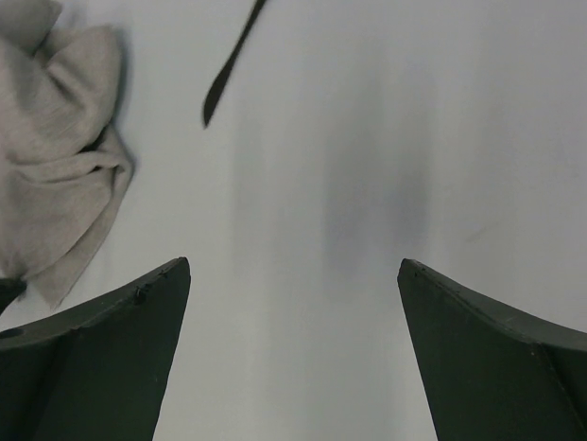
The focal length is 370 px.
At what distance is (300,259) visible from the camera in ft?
0.967

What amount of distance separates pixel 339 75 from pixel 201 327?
0.241 metres

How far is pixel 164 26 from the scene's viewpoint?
0.351 m

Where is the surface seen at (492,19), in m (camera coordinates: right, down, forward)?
(0.140, -0.141, 0.256)

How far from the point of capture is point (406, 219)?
269 millimetres

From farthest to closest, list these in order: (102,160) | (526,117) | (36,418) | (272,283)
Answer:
(102,160) → (272,283) → (526,117) → (36,418)

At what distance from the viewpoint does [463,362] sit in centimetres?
9.2

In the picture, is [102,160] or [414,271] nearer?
[414,271]

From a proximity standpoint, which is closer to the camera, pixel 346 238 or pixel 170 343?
pixel 170 343

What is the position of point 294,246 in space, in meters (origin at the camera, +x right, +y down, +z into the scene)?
(0.001, 0.021, 0.297)

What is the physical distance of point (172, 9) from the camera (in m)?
0.349

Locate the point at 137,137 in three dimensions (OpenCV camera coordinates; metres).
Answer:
(-0.150, -0.080, 0.356)

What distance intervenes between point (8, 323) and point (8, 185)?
153 millimetres

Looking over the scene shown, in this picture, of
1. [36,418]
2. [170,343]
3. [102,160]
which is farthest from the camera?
[102,160]

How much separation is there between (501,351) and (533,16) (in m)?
0.268

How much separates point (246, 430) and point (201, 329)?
3.56 inches

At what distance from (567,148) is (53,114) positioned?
1.324 ft

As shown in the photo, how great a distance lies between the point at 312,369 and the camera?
28.7cm

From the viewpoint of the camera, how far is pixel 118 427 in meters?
0.092

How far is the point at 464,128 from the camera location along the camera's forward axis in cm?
25.9

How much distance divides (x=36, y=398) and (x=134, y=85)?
1.168ft

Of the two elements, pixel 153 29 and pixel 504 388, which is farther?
pixel 153 29

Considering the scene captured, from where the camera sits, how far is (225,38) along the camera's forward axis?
0.328 meters
